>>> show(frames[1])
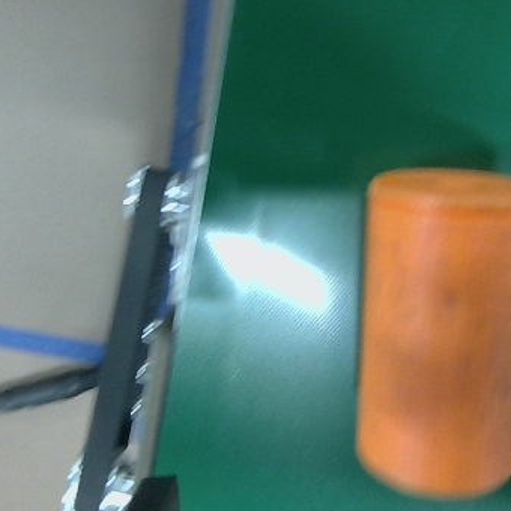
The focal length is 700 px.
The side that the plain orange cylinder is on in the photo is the right.
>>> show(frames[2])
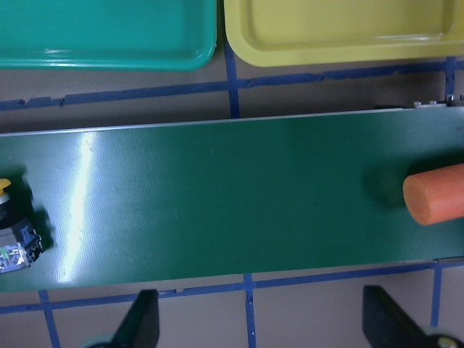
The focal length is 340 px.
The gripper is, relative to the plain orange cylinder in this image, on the left.
